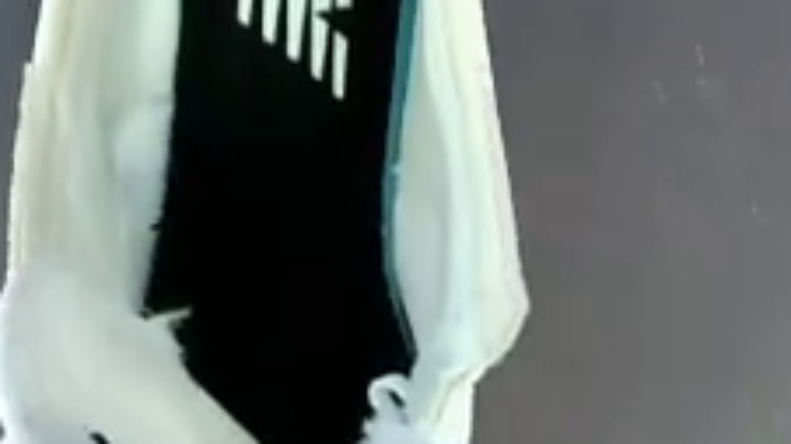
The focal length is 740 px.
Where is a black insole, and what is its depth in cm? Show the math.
Pixel: (309, 120)
Edge pixels: (173, 120), (393, 120)
Apparent size = 393 - 173 = 220 px
Real size ≈ 5.2 cm
Depth = focal length · real size / apparent size = 740 · 5.2 / 220 = 17.5 cm
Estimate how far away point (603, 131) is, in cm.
21.8
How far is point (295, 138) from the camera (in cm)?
16.9
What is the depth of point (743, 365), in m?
0.246
